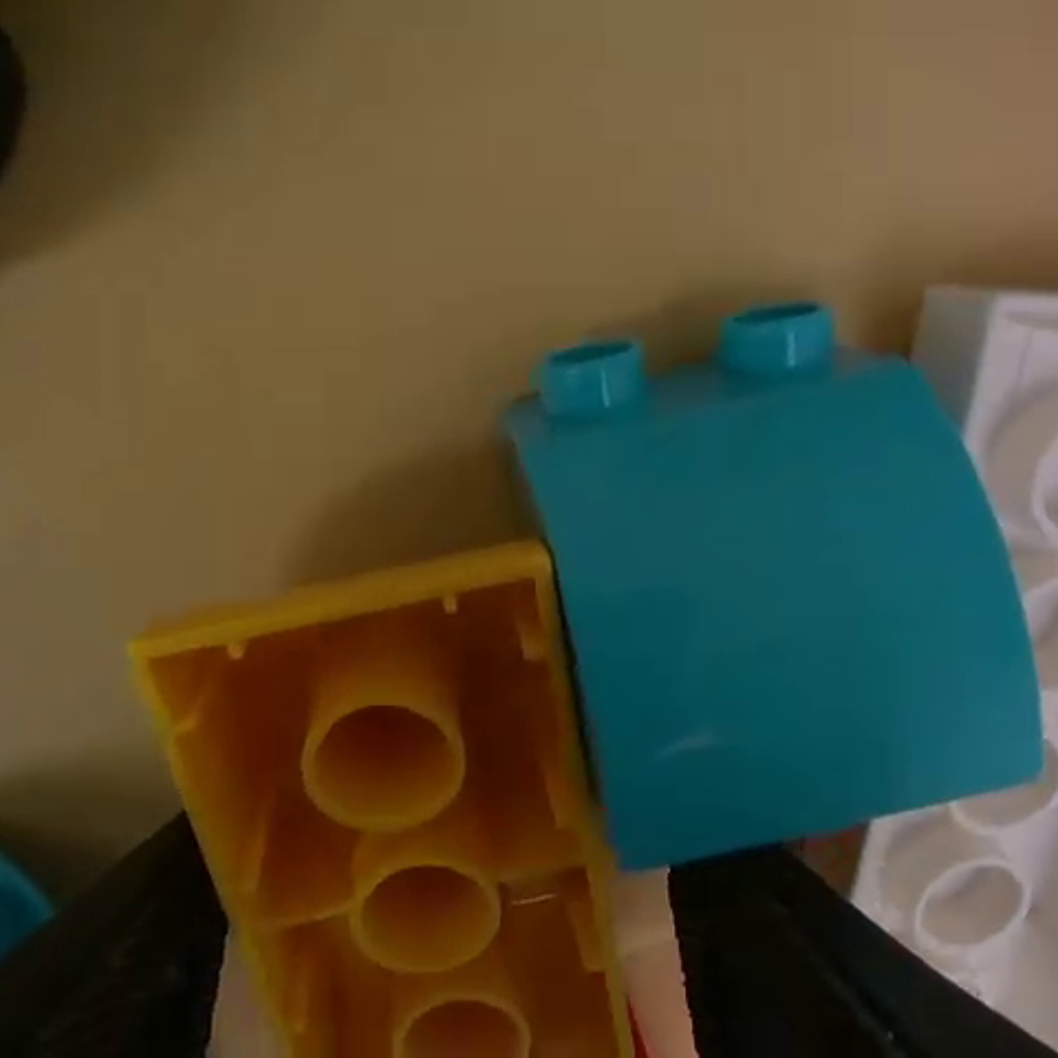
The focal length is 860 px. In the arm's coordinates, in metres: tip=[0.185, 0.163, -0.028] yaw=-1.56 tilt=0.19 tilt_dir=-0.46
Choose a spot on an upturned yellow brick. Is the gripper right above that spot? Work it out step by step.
Upturned yellow brick: pixel (382, 761)
Spot straight below the gripper: (453, 849)
Gap right in the image ≈ -0.007 m
Gap up in the image ≈ 0.021 m
Image right, in the arm's axes = (cos(yaw), sin(yaw)) = (cos(-1.56), sin(-1.56)) = (0.011, -1.000)
Image up, in the arm's axes = (-sin(yaw), cos(yaw)) = (1.000, 0.011)
Move = gap right × image right + gap up × image up = -0.007 × (0.011, -1.000) + 0.021 × (1.000, 0.011) = (0.021, 0.007) m
Goal = tip + move = (0.185, 0.163) + (0.021, 0.007) = (0.206, 0.170) m
Distance to move = √(0.021² + 0.007²) = 0.022 m
Lined up (within 0.02 m)? 0.022 ≥ 0.02, so no
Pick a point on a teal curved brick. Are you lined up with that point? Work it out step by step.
Teal curved brick: pixel (785, 594)
Spot straight below the gripper: (453, 849)
Gap right in the image ≈ 0.023 m
Gap up in the image ≈ 0.037 m
Image right, in the arm's axes = (cos(yaw), sin(yaw)) = (cos(-1.56), sin(-1.56)) = (0.011, -1.000)
Image up, in the arm's axes = (-sin(yaw), cos(yaw)) = (1.000, 0.011)
Move = gap right × image right + gap up × image up = 0.023 × (0.011, -1.000) + 0.037 × (1.000, 0.011) = (0.037, -0.023) m
Goal = tip + move = (0.185, 0.163) + (0.037, -0.023) = (0.222, 0.140) m
Distance to move = √(0.037² + (-0.023)²) = 0.044 m
Lined up (within 0.02 m)? 0.044 ≥ 0.02, so no
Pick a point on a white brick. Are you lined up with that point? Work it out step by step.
White brick: pixel (1015, 884)
Spot straight below the gripper: (453, 849)
Gap right in the image ≈ 0.059 m
Gap up in the image ≈ -0.002 m
Image right, in the arm's axes = (cos(yaw), sin(yaw)) = (cos(-1.56), sin(-1.56)) = (0.011, -1.000)
Image up, in the arm's axes = (-sin(yaw), cos(yaw)) = (1.000, 0.011)
Move = gap right × image right + gap up × image up = 0.059 × (0.011, -1.000) + (-0.002) × (1.000, 0.011) = (-0.001, -0.059) m
Goal = tip + move = (0.185, 0.163) + (-0.001, -0.059) = (0.184, 0.104) m
Distance to move = √((-0.001)² + (-0.059)²) = 0.059 m
Lined up (within 0.02 m)? 0.059 ≥ 0.02, so no
